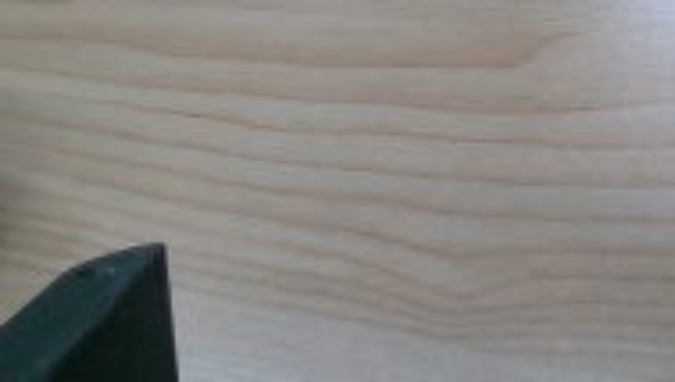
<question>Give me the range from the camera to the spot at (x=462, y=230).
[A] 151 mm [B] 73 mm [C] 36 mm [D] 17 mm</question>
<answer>[A] 151 mm</answer>
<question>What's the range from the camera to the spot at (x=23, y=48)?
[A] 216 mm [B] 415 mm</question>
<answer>[A] 216 mm</answer>
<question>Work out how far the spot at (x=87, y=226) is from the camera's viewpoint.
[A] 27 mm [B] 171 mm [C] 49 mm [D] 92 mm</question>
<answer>[B] 171 mm</answer>
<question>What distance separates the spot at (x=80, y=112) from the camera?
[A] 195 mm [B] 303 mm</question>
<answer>[A] 195 mm</answer>
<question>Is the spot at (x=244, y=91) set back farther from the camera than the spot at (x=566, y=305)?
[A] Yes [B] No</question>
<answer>[A] Yes</answer>
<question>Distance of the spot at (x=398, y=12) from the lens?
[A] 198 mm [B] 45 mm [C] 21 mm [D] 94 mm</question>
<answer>[A] 198 mm</answer>
